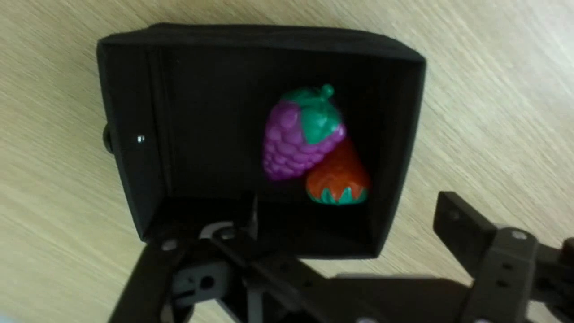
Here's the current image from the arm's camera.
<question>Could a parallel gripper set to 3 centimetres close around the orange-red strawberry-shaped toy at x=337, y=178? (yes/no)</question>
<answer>No</answer>
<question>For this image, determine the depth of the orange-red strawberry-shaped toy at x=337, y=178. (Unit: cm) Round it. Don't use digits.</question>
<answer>Twenty-two centimetres</answer>
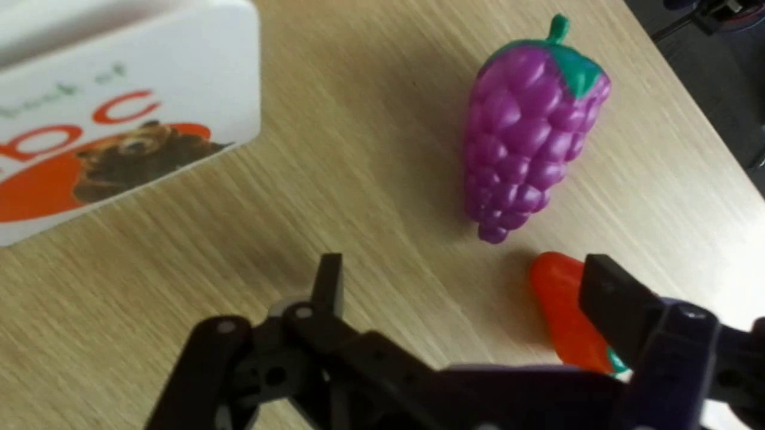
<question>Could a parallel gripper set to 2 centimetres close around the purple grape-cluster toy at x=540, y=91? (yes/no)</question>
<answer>No</answer>
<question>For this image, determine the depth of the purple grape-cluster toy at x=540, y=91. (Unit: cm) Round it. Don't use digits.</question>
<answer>Fifteen centimetres</answer>
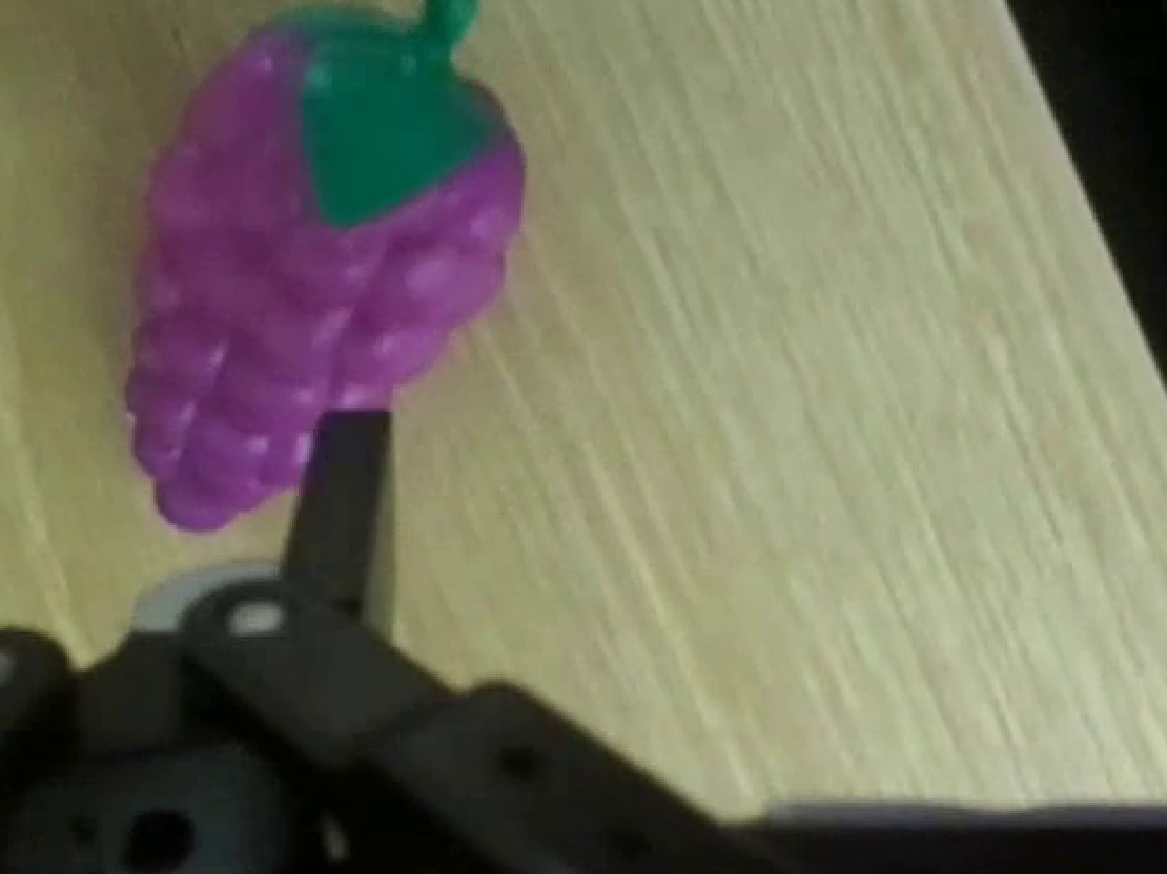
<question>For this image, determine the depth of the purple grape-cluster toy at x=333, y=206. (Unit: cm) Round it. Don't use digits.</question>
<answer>Nineteen centimetres</answer>
